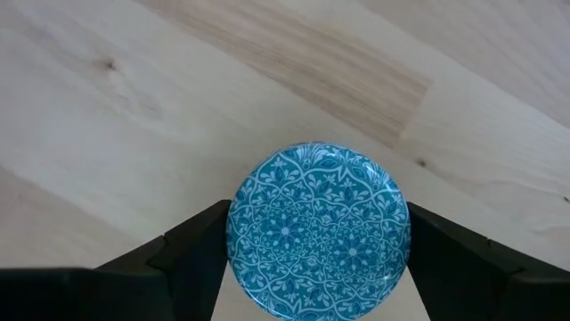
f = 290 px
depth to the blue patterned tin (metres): 0.090
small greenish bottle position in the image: No small greenish bottle visible
